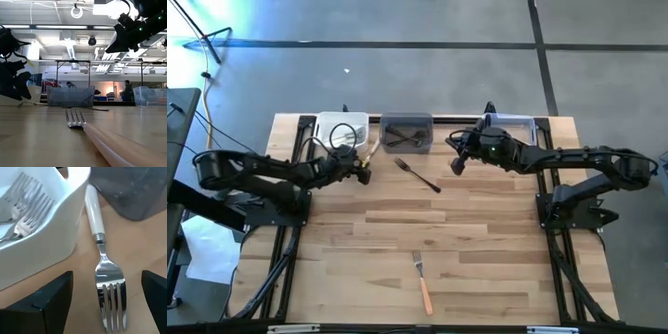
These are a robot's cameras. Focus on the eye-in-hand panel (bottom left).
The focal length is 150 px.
Tell me how far the end effector's fingertips are from the white-handled fork near 102,254.
4.3 cm
Tell me how much farther the gripper must advance to line up with the white bin near 38,255.
1.2 cm
Is the grey bin near 149,190 left or right of the robot hand?
right
What's the left-right and up-down distance between where the gripper is pointing and the white bin near 38,255?
5.4 cm left, 1.3 cm up
Compute the distance along the gripper's forward axis from the finger tips to the grey bin near 149,190.
6.5 cm
How far above or below the gripper's pointing line does the grey bin near 149,190 sit in the in-hand camera?
6.2 cm up
